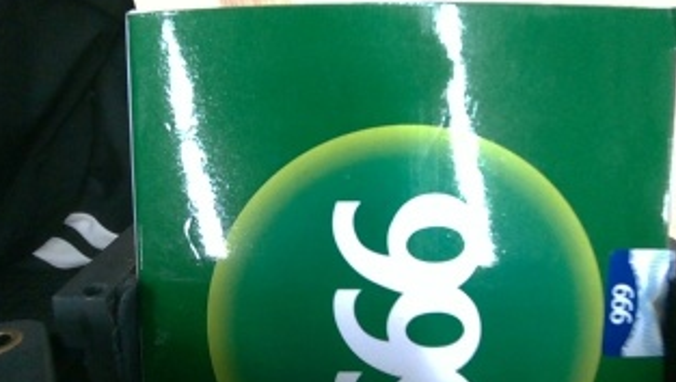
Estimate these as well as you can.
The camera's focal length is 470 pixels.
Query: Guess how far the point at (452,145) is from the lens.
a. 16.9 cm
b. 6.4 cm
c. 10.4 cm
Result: b
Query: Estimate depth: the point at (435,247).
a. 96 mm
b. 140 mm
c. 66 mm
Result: c
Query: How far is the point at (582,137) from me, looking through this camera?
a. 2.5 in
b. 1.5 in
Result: a
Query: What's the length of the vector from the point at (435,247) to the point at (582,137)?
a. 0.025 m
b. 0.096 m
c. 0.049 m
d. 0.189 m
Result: a
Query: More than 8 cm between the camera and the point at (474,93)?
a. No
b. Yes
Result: a
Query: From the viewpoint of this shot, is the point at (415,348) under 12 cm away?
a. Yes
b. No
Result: a
